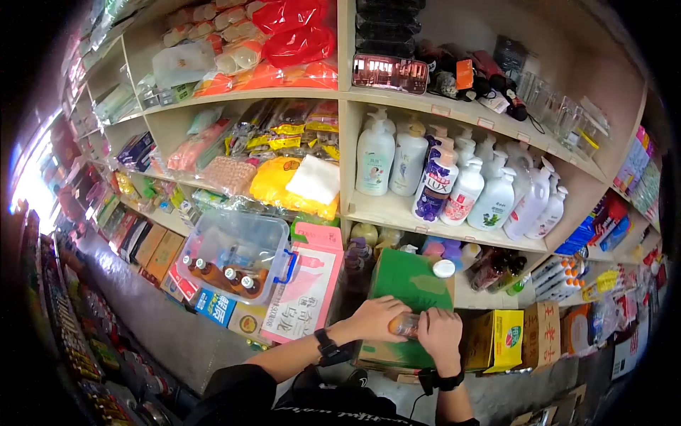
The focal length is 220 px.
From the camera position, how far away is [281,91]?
42.4 centimetres

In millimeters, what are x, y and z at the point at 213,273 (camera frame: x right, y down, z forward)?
(-426, 223, 596)

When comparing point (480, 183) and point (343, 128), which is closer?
point (343, 128)

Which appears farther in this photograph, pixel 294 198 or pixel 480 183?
pixel 294 198

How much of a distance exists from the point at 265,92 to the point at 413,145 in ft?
1.34

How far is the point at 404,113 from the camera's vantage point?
61.7 centimetres

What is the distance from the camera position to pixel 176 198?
1013 mm

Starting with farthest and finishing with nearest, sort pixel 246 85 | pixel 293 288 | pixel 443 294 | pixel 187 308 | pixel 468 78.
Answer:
1. pixel 187 308
2. pixel 293 288
3. pixel 443 294
4. pixel 246 85
5. pixel 468 78

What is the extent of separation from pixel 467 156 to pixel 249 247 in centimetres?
92.6

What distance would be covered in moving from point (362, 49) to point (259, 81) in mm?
241

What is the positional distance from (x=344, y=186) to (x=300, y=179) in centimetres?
16.0

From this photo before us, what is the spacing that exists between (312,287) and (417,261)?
30.0cm

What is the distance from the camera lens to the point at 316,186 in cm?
64.7

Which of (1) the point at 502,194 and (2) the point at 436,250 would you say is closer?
(1) the point at 502,194

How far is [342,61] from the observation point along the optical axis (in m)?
0.33

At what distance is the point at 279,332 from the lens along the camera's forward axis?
19.01 inches

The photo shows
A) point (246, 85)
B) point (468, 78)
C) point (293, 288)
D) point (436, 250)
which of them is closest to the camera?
point (468, 78)

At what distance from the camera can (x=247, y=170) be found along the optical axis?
0.75m

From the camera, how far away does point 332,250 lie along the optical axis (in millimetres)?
625

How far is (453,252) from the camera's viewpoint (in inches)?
28.97

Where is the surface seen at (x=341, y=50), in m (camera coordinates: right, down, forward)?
(-0.005, -0.271, 0.316)

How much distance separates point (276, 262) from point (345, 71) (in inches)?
19.72

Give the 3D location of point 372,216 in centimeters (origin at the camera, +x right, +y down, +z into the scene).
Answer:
(8.4, 3.6, 65.6)
